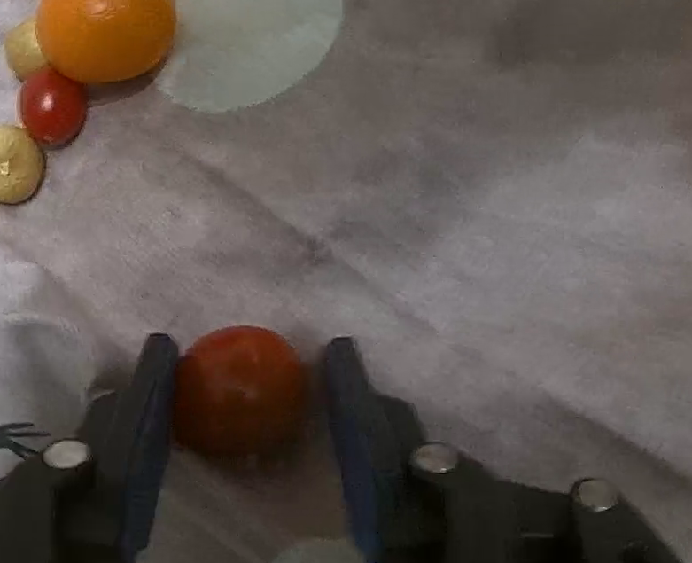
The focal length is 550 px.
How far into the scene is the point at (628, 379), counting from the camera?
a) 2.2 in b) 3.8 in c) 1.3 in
b)
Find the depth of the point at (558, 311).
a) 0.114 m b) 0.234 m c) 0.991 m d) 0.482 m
a)
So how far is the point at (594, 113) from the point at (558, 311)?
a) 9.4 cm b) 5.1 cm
b)
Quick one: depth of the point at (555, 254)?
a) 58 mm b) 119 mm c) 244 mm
b)
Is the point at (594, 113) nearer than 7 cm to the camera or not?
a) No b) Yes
a)
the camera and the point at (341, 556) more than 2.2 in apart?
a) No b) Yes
b)
